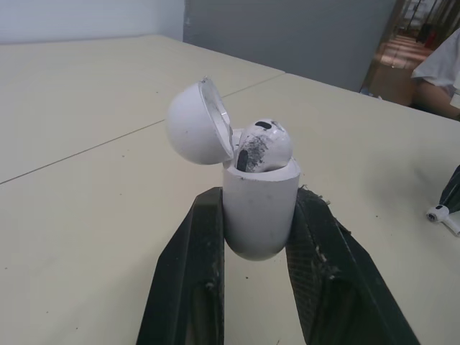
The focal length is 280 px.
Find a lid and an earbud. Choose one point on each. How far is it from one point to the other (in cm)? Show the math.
Lid: at (198, 129), depth: about 6.7 cm
Earbud: at (266, 144), depth: about 7.0 cm
Gap across the image: about 1.7 cm
Depth gap = 7.0 - 6.7 = 0.3 cm
Straight-line distance = sqrt(gap across the image^2 + depth gap^2) = sqrt(1.7^2 + 0.3^2) = 1.7 cm
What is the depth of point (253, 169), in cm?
7.0
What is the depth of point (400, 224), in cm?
23.6
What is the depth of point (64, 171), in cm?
23.5
